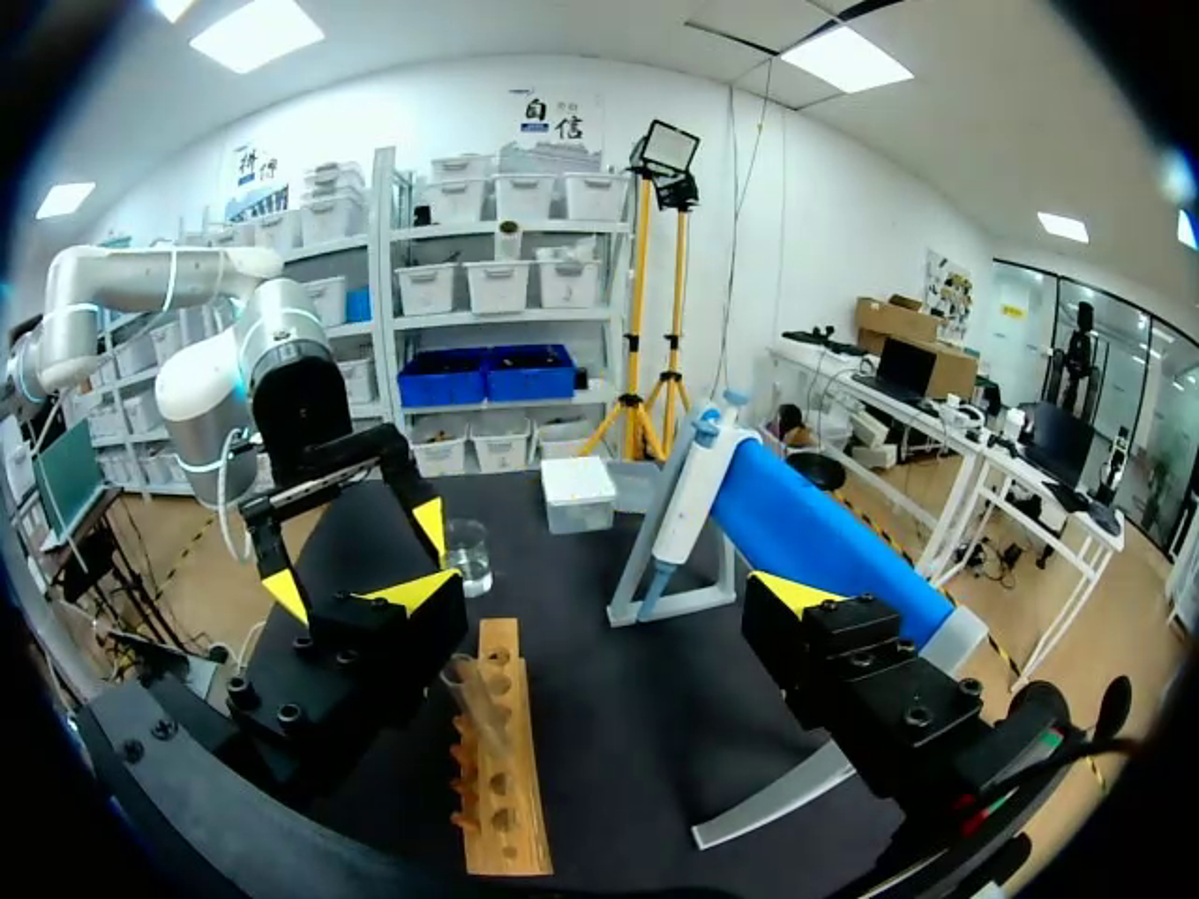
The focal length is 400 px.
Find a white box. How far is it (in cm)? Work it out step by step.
Position in the image: (577, 491)
Edge pixels: (543, 498), (617, 491)
Size in the image = √((617 − 543)² + (498 − 491)²) = 74 px
Physical size ≈ 11.2 cm
Depth = focal length × physical size ÷ size in the image = 400 × 11.2 ÷ 74 = 60.5 cm
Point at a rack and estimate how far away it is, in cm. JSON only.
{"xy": [497, 768], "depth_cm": 19.8}
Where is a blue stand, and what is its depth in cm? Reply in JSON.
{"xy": [825, 544], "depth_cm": 19.2}
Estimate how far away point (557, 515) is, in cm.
58.6
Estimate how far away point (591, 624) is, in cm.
43.6
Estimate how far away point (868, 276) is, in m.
2.596
